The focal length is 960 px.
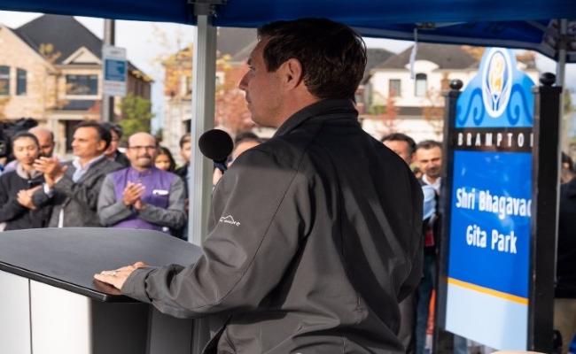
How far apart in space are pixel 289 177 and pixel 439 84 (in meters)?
49.8

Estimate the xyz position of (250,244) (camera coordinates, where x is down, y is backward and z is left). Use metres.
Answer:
(0.14, -2.03, 0.08)

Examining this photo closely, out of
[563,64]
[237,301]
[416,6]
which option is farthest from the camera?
[563,64]

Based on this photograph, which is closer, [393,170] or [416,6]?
[393,170]

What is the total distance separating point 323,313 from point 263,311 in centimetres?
14

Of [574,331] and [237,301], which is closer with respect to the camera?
[237,301]

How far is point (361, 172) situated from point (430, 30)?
312cm

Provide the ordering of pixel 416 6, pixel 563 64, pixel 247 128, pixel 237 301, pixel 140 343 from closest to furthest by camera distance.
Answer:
pixel 237 301 → pixel 140 343 → pixel 416 6 → pixel 563 64 → pixel 247 128

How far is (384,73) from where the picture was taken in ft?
166

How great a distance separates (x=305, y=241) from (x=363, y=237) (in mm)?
161

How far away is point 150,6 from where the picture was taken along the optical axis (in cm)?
356

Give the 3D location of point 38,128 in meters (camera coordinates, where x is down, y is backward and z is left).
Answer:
(-0.41, -8.22, 2.14)

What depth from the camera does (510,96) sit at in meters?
5.29

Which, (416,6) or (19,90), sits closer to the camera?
(416,6)

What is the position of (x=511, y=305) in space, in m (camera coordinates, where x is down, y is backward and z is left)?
(0.68, -5.04, -1.18)

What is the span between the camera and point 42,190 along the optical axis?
667 centimetres

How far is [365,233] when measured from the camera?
2166 millimetres

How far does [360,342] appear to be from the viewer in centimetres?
214

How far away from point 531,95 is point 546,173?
47 centimetres

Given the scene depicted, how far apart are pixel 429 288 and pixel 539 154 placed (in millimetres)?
2014

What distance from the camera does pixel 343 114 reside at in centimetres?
225

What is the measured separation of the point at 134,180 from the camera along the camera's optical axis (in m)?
6.69

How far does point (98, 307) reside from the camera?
2.40 meters
